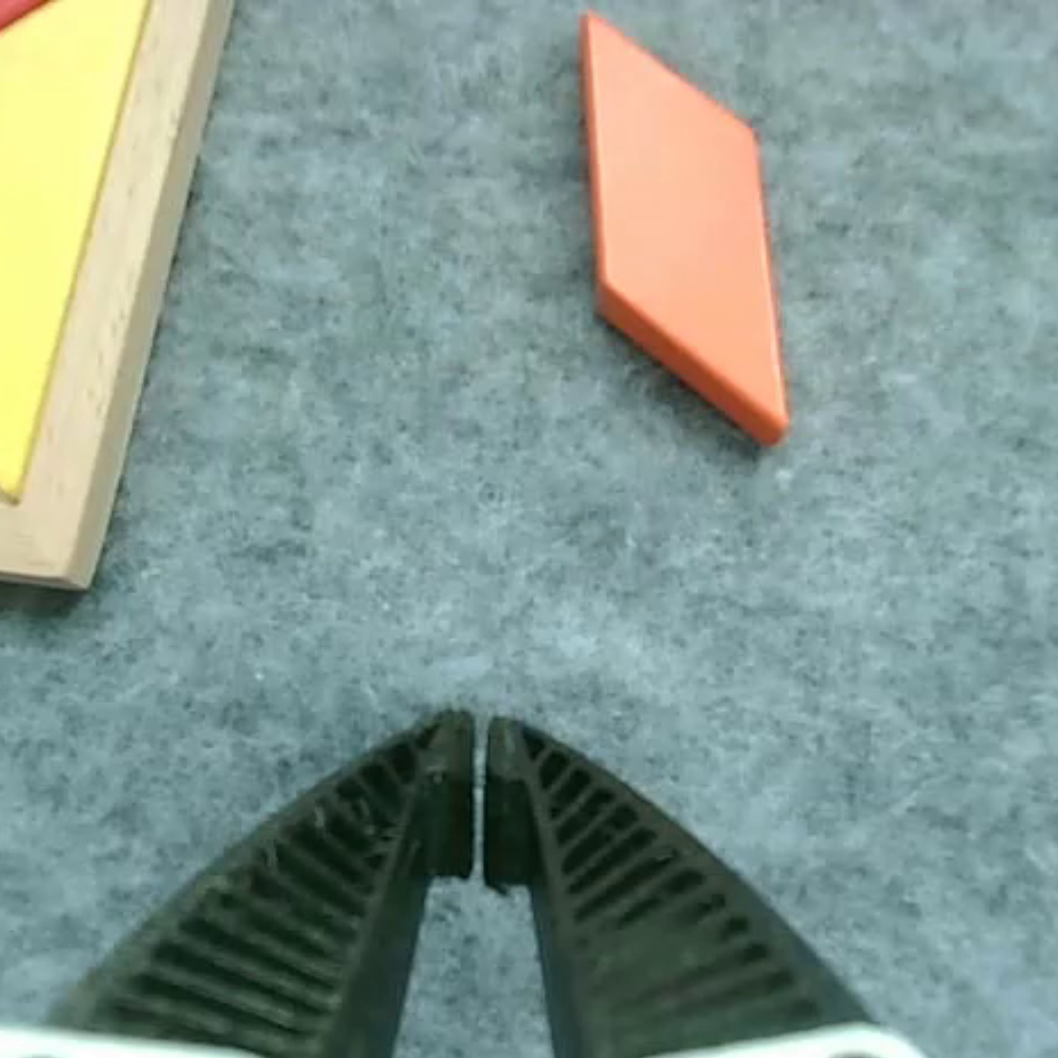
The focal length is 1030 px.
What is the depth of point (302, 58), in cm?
17.3
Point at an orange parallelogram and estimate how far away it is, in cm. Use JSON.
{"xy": [687, 222], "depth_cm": 15.4}
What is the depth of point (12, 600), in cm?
15.0
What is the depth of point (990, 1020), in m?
0.133
